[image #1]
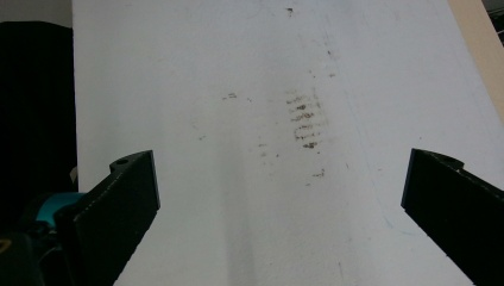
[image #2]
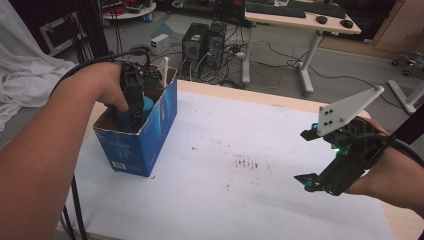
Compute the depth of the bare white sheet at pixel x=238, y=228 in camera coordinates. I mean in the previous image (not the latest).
Looks like 10.1 inches.
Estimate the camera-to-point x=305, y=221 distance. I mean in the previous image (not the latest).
Its depth is about 10.5 inches.
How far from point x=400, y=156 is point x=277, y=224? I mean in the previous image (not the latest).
Just about 6.6 inches.
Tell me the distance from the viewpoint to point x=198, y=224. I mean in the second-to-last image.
The depth is 9.9 inches.
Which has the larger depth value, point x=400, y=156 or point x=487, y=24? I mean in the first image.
Point x=487, y=24 is the more distant one.
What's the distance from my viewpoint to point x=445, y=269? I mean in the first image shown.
Close to 10.8 inches.
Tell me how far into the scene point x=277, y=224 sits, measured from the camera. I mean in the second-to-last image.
Point x=277, y=224 sits about 10.3 inches away.
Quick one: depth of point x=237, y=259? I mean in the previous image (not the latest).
Somewhere near 9.8 inches.
